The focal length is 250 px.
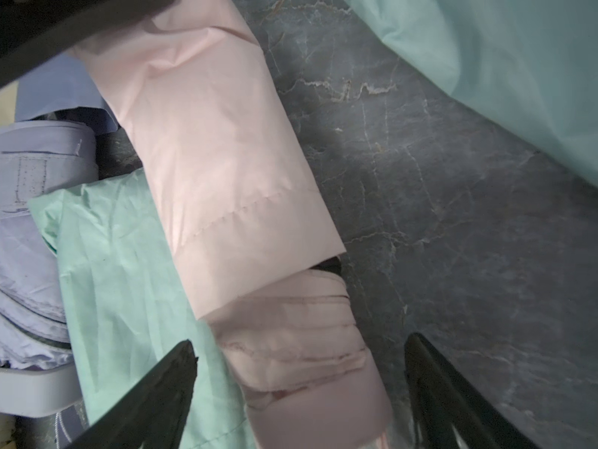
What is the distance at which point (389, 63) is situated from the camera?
0.120m

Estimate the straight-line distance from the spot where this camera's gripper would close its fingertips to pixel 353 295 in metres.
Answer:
0.038

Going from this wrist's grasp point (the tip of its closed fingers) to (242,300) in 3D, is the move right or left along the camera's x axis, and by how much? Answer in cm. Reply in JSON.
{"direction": "left", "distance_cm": 2.0}

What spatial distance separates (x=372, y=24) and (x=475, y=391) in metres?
0.134

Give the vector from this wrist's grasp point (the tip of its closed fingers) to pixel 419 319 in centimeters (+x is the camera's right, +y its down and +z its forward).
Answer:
(5.3, -1.0, 1.3)

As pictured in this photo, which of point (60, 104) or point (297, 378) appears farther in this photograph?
point (60, 104)

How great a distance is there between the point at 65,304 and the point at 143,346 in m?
0.046

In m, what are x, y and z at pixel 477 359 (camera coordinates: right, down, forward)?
(0.071, 0.050, 0.103)

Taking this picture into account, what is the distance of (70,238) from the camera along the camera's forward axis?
0.128 m

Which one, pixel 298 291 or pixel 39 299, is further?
pixel 39 299

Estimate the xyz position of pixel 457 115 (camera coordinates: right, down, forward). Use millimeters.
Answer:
(70, -45, 110)

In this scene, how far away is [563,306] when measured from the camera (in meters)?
0.096

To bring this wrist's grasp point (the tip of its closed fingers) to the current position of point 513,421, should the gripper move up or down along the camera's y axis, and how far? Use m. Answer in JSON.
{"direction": "down", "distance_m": 0.022}

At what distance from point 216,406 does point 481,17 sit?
183 millimetres

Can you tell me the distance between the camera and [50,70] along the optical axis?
14.8 cm

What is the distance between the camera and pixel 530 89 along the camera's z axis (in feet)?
0.285

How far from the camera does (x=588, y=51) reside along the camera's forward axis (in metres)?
0.079

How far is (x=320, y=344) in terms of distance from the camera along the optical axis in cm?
9.1

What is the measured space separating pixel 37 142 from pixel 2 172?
0.026 metres

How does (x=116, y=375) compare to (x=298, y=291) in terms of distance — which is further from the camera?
(x=116, y=375)

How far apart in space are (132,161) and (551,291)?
22.6 centimetres

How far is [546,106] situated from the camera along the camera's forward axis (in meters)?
0.087

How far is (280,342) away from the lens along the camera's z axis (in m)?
0.090

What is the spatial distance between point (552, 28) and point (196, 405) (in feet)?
0.643

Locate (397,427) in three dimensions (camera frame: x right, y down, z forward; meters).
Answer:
(0.042, 0.080, 0.110)
